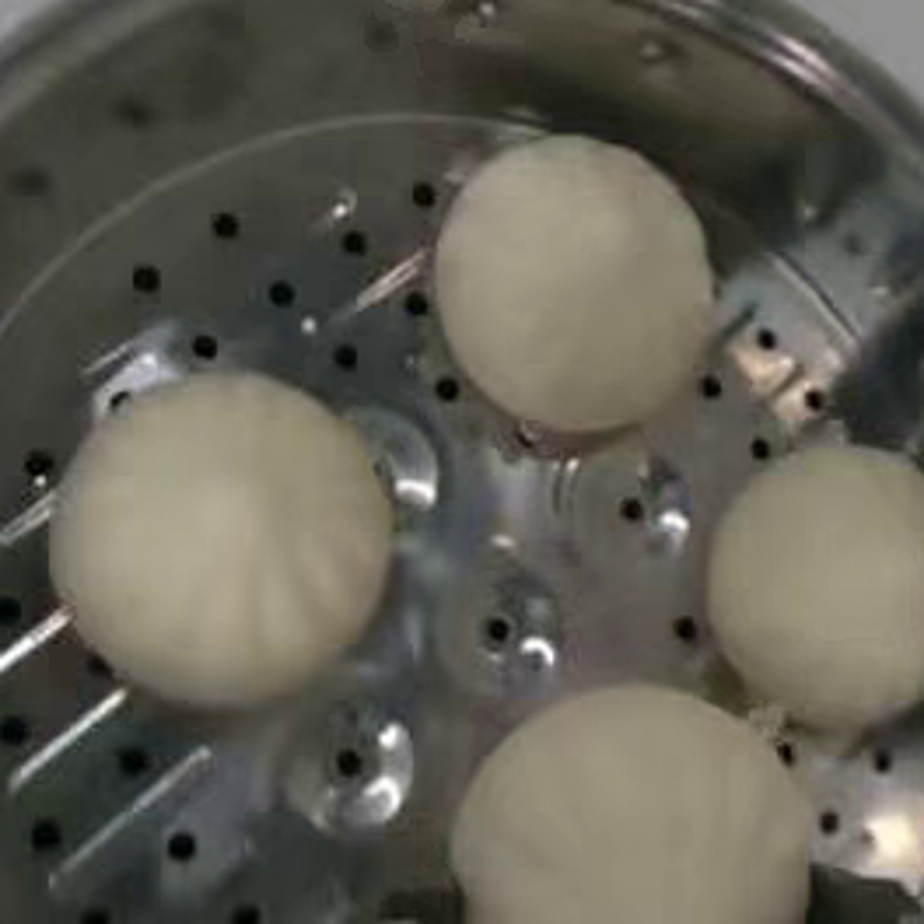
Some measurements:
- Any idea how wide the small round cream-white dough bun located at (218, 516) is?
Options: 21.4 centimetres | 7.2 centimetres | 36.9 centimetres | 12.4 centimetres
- 7.2 centimetres
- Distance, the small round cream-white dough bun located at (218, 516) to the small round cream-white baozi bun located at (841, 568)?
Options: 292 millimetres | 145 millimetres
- 145 millimetres
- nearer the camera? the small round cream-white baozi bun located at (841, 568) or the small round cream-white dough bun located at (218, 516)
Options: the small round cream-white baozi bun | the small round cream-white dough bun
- the small round cream-white dough bun
